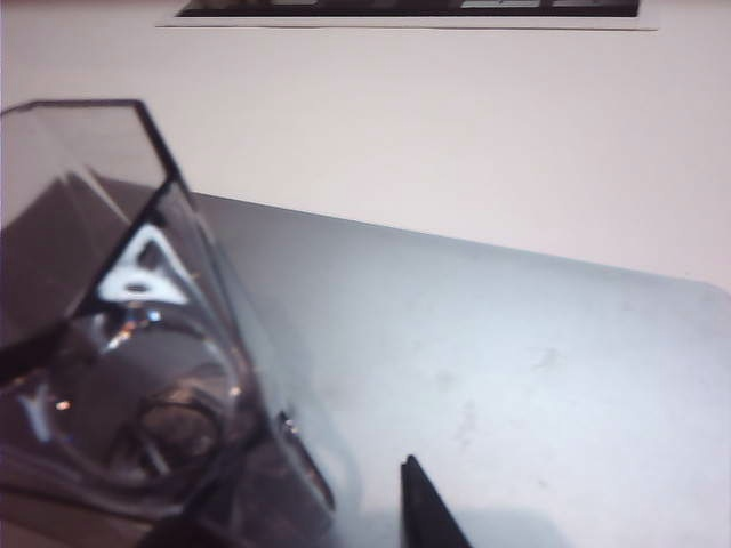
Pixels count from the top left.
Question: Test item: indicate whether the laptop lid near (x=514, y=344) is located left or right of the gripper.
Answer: Right.

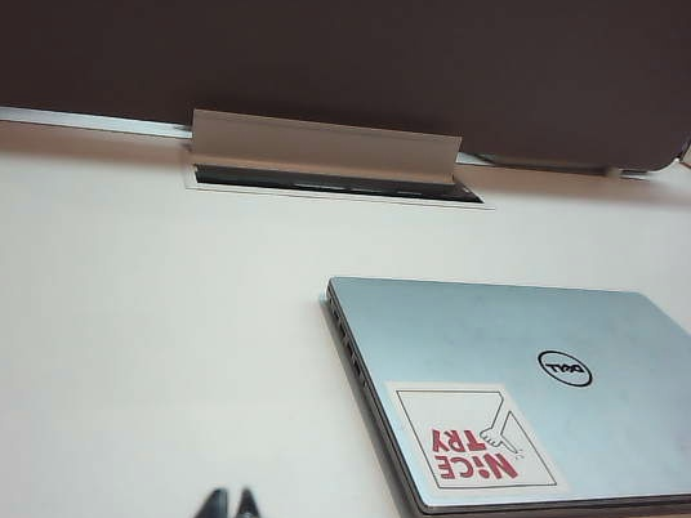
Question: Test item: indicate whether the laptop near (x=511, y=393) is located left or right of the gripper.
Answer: Right.

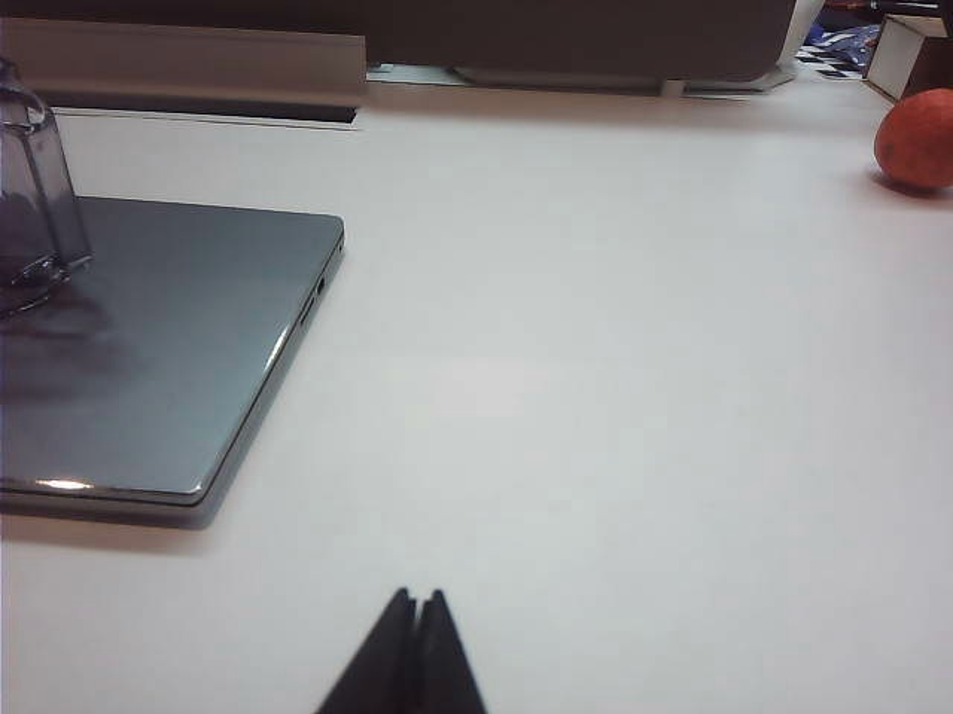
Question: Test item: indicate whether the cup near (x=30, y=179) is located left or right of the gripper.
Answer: Left.

